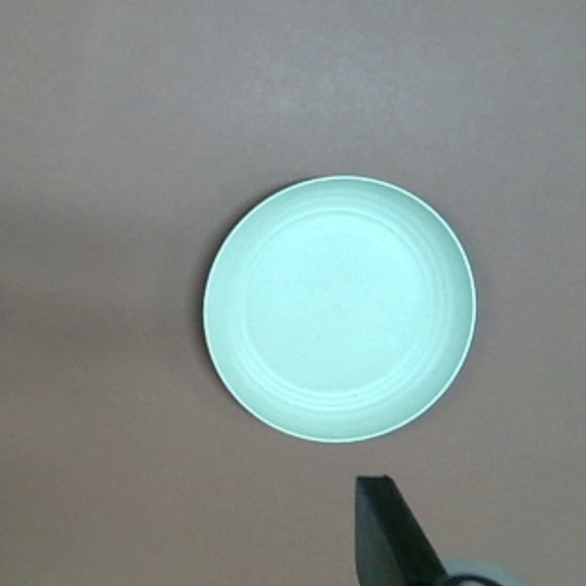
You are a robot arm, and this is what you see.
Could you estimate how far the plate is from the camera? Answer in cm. 60.8
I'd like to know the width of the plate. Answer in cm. 22.5
